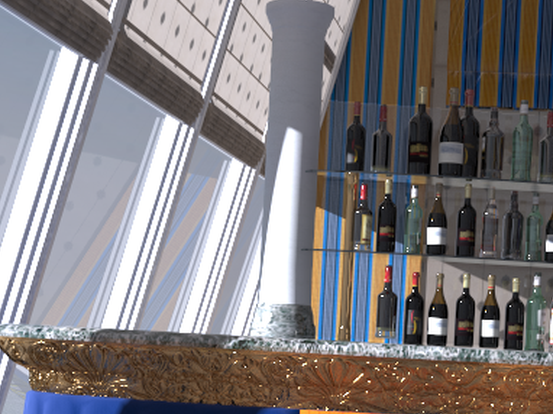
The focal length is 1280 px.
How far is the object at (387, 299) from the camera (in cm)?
425.8
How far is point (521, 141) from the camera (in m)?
4.224
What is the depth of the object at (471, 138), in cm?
428.3
